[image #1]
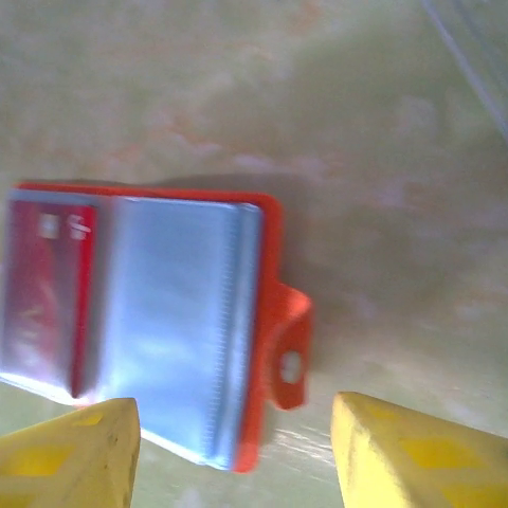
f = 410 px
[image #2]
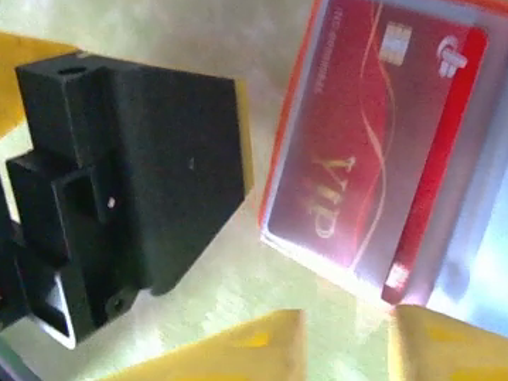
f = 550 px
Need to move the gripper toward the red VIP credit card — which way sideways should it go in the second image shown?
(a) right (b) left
a

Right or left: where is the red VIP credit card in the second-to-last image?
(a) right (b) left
b

